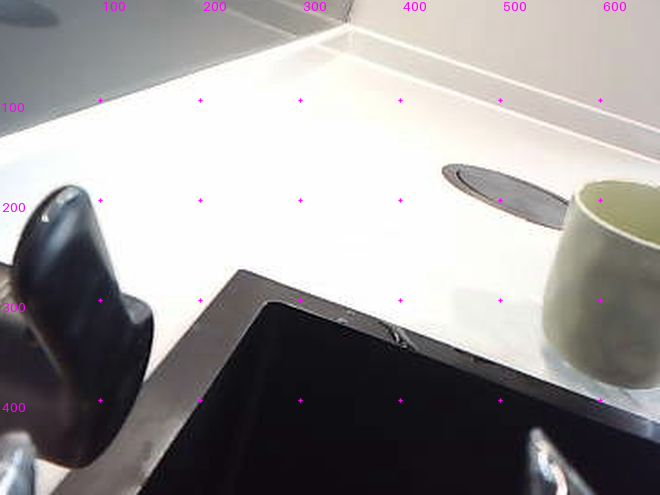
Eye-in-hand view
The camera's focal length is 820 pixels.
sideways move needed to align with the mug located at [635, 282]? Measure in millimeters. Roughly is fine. 158 to the right
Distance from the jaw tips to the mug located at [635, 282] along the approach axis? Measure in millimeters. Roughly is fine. 290
